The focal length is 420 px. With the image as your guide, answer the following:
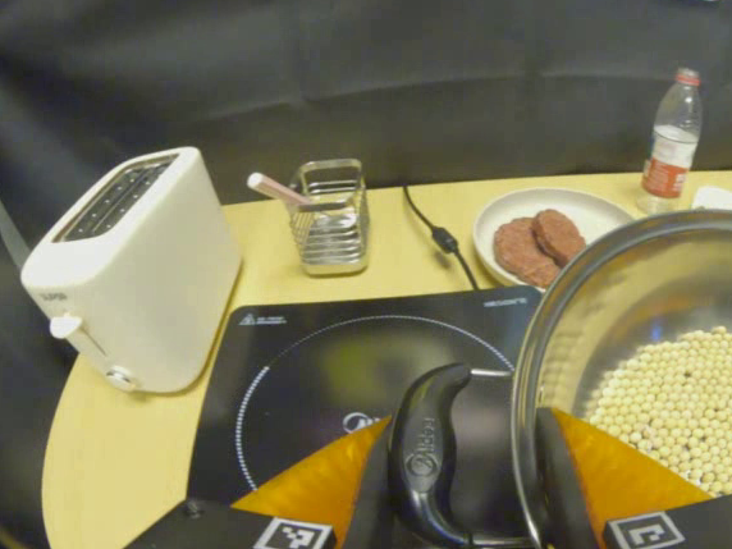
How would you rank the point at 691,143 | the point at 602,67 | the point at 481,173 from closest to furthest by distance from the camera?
the point at 691,143
the point at 602,67
the point at 481,173

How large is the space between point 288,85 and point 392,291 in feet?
1.095

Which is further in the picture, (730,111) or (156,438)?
(730,111)

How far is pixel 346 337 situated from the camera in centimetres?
33.3

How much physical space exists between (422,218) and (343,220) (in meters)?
0.104

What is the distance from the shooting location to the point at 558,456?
9.9cm

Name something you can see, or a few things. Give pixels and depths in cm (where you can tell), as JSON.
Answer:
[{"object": "wire utensil holder", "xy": [330, 215]}, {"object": "white toaster", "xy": [135, 266], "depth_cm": 29.8}]

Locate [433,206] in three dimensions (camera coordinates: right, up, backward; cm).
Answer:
(9.1, 10.6, -54.9)

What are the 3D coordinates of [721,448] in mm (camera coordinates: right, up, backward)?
(167, -109, -129)

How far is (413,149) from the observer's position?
0.561 m

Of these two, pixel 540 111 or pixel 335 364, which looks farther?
pixel 540 111

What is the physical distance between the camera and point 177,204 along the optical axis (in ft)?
1.192

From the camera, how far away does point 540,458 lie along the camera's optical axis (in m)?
0.108

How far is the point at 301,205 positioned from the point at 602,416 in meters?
0.342

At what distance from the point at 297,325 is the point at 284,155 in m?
0.329

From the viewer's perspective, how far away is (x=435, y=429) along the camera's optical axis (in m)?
0.120

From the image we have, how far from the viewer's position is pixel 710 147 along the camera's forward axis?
1.601 feet

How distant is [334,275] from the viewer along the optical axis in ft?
1.553
